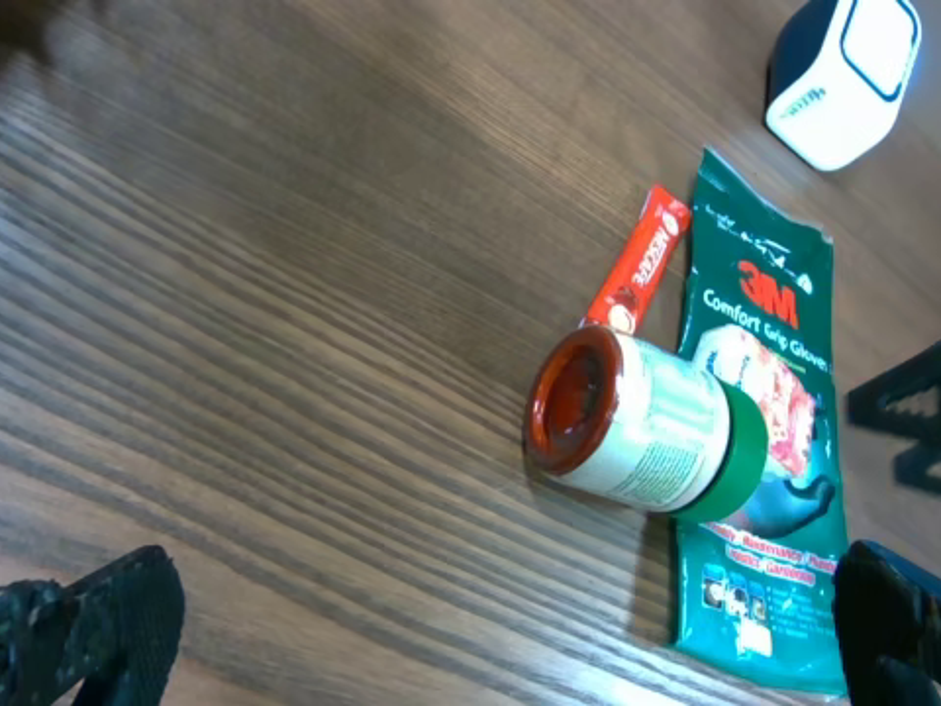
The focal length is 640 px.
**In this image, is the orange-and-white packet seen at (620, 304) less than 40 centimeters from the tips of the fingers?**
Yep.

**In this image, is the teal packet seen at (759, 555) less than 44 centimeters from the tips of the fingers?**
Yep.

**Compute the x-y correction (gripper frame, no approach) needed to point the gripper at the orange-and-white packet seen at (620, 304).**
Right: 5.5 centimeters and down: 4.8 centimeters.

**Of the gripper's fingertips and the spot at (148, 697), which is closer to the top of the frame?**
The gripper's fingertips.

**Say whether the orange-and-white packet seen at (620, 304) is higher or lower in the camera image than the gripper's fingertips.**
Higher.

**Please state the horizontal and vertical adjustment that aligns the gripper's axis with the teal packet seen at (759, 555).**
Right: 12.5 centimeters and down: 16.0 centimeters.

